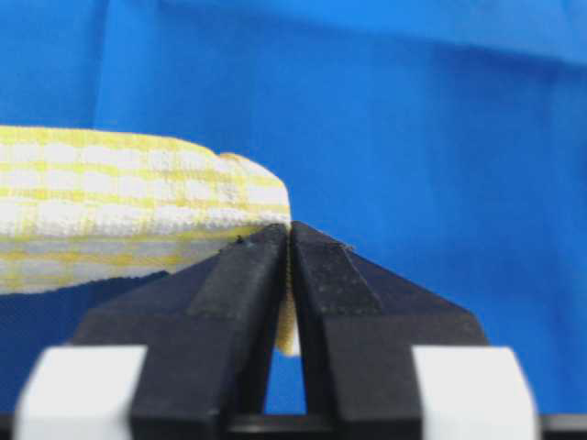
[INFO] sensor-to-point (406, 336) distance (centimetres): 7.5
[INFO] point (423, 161) distance from lens (centimetres): 29.7
[INFO] point (270, 59) camera range (centimetres): 29.5
